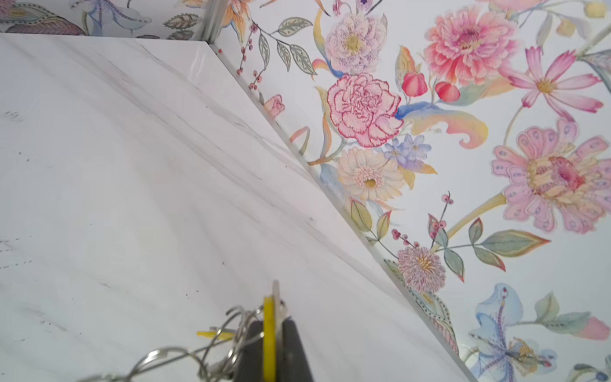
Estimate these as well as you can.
<question>Can you see whether pixel 95,380 or pixel 416,219 is farther from the camera?</question>
<answer>pixel 416,219</answer>
<question>Can you see whether pixel 174,223 or pixel 52,292 is farther from the camera?</question>
<answer>pixel 174,223</answer>
<question>Can you see whether pixel 366,343 or pixel 313,128 is farther from the camera?</question>
<answer>pixel 313,128</answer>
<question>What distance separates pixel 344,212 from the camera? Measure in m. Leave out the unit.</question>
<answer>0.661</answer>
<question>Determine the distance from pixel 95,380 to pixel 416,219. Measure in m. Leave out the unit.</question>
<answer>0.541</answer>
<question>Give an estimate of the distance between pixel 313,128 and pixel 52,292. Measure in m. Leave out the unit.</question>
<answer>0.529</answer>
